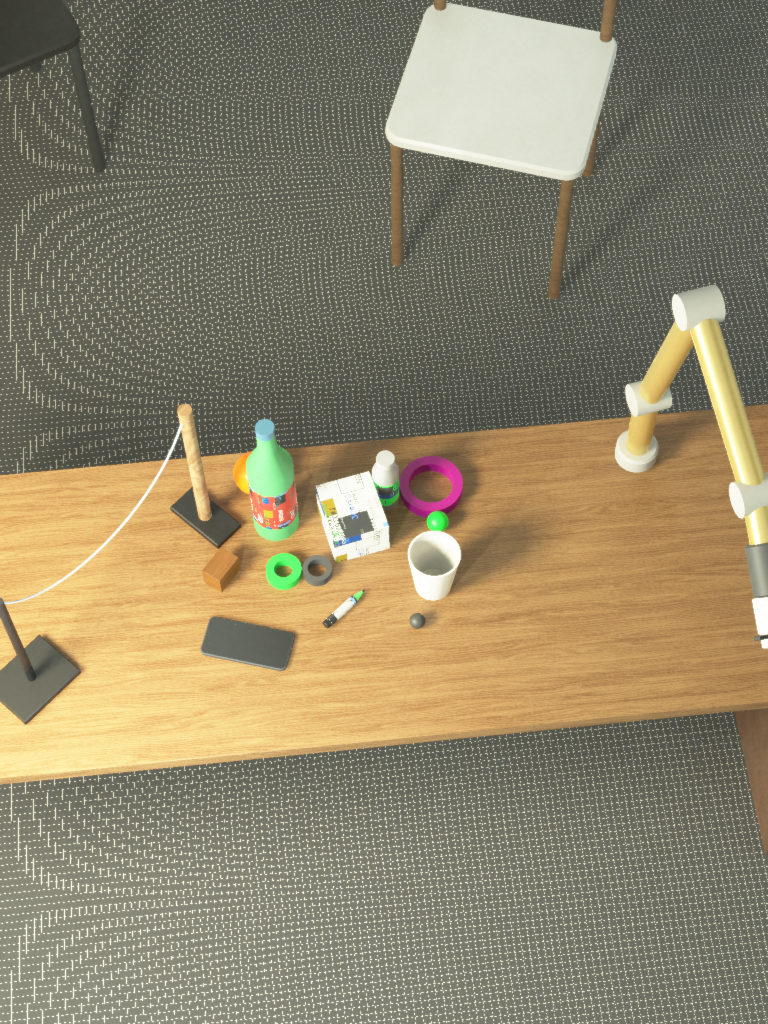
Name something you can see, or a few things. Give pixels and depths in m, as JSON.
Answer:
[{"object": "cup", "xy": [434, 563], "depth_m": 2.976}]

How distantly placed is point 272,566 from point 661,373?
713mm

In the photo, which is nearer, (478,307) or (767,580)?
(767,580)

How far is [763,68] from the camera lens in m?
4.560

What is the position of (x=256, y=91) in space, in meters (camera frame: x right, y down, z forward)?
(-0.322, -1.062, 4.537)

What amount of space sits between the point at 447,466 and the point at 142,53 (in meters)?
2.026

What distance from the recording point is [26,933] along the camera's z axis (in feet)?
11.459

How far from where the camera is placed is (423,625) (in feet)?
9.604

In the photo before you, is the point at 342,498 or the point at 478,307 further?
the point at 478,307

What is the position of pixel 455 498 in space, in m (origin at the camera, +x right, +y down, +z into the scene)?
(0.121, -0.023, 3.031)

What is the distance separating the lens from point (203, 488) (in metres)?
2.935

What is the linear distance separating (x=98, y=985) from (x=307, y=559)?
1037 millimetres

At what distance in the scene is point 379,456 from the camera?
294.4cm

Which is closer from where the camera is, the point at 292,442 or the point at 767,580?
the point at 767,580

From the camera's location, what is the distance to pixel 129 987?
135.43 inches

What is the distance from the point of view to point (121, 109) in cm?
451.1

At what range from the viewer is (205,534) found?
3.012 metres

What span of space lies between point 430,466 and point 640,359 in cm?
120.8
